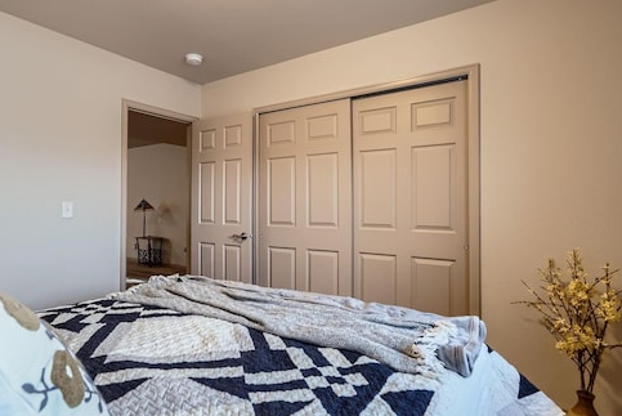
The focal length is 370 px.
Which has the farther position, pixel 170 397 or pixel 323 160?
pixel 323 160

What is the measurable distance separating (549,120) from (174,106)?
292 centimetres

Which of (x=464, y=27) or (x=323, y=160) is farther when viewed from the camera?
(x=323, y=160)

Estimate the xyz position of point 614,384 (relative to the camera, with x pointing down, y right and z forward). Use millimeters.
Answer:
(947, 1608, 2132)

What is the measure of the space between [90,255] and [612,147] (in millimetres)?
3410

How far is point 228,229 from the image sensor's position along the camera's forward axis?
3.35 metres

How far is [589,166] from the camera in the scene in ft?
7.24

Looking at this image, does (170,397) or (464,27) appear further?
(464,27)

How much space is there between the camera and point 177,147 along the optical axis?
6.31 m

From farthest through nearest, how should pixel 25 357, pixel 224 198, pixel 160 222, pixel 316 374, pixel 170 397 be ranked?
1. pixel 160 222
2. pixel 224 198
3. pixel 316 374
4. pixel 170 397
5. pixel 25 357

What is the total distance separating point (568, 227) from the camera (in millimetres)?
2247

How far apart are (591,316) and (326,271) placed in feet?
5.29

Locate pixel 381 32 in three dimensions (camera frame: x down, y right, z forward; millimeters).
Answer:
(-1283, 503, 2782)

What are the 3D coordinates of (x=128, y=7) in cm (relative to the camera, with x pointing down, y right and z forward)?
(-129, -118, 226)

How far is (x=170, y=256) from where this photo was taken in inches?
246

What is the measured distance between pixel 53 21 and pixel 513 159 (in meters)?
3.14

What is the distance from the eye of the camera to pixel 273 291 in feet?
6.25

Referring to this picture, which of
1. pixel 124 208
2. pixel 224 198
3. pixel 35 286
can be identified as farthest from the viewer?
pixel 224 198

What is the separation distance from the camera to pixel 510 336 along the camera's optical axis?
7.76 ft

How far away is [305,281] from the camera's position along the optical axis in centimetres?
306

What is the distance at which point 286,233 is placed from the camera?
3157mm

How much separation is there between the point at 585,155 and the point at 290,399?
2.18m

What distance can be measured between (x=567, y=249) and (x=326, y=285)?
156cm
